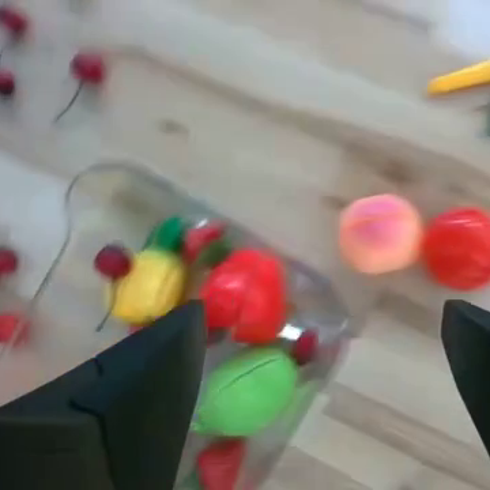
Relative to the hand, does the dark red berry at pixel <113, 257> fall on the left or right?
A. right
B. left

B

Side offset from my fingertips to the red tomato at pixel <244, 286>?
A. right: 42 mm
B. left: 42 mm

B

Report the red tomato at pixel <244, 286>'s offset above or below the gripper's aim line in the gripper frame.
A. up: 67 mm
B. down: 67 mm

B

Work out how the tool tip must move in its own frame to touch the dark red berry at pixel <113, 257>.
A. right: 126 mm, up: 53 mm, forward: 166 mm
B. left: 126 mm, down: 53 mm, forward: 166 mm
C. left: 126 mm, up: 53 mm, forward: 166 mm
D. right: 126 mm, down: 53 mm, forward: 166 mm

B

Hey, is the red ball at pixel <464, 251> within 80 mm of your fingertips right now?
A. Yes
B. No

B

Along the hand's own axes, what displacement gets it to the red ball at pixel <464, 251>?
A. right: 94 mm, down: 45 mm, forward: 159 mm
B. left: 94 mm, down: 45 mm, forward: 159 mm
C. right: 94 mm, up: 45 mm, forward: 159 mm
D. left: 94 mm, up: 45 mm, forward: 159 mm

A

